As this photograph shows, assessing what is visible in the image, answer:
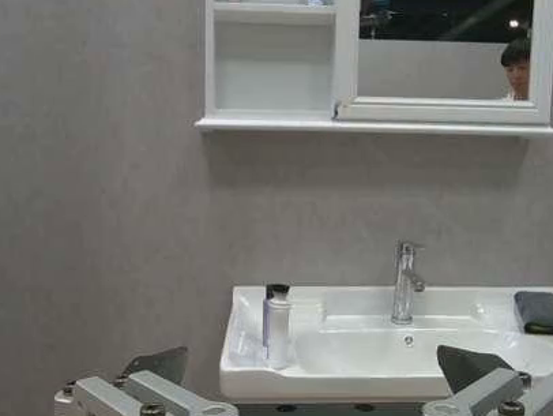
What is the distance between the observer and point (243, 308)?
1182 millimetres

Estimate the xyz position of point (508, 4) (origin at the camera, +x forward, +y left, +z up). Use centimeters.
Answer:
(115.3, -50.3, 43.9)

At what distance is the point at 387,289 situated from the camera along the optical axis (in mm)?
1252

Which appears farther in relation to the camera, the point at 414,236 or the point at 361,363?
the point at 414,236

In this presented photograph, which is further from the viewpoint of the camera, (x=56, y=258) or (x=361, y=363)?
(x=56, y=258)

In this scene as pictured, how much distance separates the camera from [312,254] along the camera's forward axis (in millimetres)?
1261

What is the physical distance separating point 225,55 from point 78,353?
0.780 meters

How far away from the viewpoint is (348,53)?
1.120m

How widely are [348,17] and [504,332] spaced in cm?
76.3

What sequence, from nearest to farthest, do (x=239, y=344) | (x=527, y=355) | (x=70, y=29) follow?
(x=239, y=344) → (x=527, y=355) → (x=70, y=29)

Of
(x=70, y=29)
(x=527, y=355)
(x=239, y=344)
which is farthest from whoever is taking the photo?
(x=70, y=29)

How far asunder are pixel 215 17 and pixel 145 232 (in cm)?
50.5

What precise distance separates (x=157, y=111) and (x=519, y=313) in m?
0.949

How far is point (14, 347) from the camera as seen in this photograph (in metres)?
1.251

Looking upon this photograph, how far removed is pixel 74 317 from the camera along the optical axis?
1251 millimetres

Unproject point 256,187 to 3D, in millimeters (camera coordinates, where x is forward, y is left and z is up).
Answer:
(1243, 44, 47)

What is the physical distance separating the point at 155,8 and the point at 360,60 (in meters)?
0.468

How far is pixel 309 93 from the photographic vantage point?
1.235 m

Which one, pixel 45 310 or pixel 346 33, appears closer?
pixel 346 33

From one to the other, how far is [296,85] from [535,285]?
76.3 cm

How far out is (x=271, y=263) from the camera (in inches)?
49.60

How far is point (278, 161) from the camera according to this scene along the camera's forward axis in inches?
48.82

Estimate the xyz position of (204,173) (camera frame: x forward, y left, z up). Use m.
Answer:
(1.236, 0.163, 0.078)
